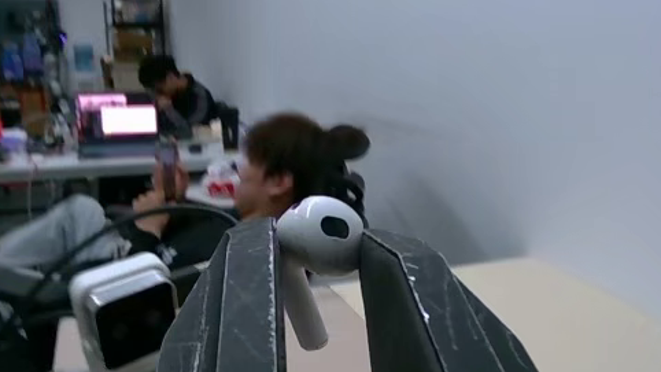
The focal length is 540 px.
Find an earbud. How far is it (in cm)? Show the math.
Pixel: (321, 229)
Edges: (320, 196), (320, 273)
Size in pixels = 273 - 196 = 77 px
True size ≈ 1.5 cm
Distance = focal length * true size / size in pixels = 540 * 1.5 / 77 = 10.5 cm
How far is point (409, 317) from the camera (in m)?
0.069
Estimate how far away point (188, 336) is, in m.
0.067
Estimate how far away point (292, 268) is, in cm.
10.6
